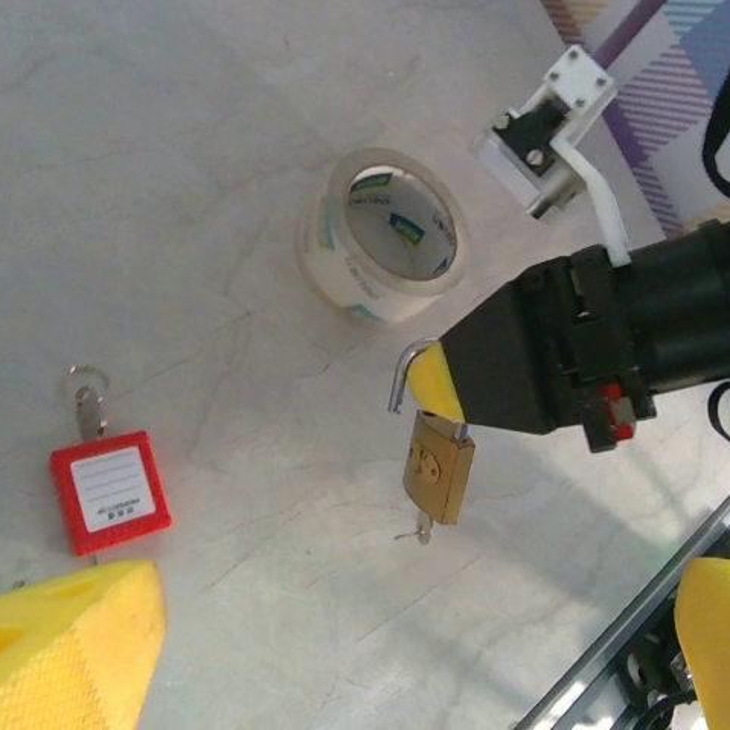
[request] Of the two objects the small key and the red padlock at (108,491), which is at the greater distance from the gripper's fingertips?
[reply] the small key
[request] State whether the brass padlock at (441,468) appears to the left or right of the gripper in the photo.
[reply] right
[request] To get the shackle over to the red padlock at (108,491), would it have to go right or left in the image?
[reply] left
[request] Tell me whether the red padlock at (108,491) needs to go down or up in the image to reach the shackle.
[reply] up
